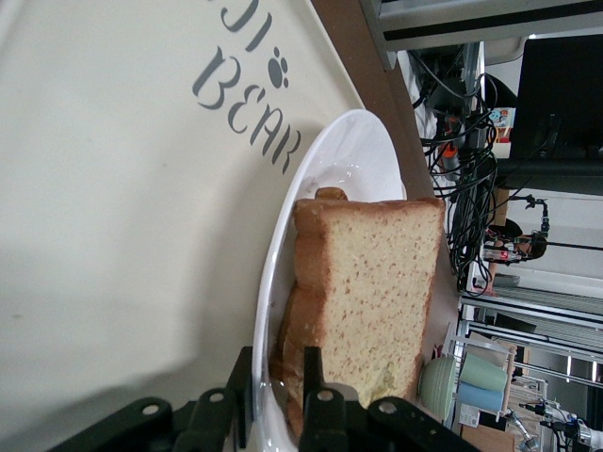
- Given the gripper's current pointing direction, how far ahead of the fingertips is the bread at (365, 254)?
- approx. 2.0 centimeters
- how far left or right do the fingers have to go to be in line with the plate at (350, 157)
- 4.1 centimeters right
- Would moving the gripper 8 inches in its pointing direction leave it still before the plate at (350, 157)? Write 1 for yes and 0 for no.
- 0
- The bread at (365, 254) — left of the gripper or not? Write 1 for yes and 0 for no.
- 0
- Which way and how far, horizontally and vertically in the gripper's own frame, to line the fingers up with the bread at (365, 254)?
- 4.0 centimeters right; 4.9 centimeters up
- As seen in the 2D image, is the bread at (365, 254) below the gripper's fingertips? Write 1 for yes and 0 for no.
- 0
